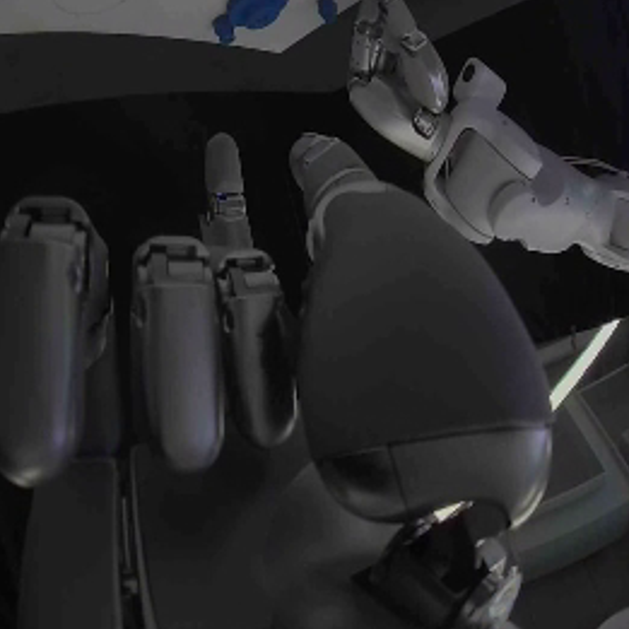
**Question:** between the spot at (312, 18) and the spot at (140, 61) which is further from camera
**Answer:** spot at (312, 18)

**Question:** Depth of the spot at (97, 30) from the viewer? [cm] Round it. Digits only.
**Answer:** 18

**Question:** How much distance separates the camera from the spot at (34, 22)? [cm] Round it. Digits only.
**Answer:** 13

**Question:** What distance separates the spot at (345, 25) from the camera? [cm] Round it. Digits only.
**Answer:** 38

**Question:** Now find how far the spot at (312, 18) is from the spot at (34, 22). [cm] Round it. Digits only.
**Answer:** 31

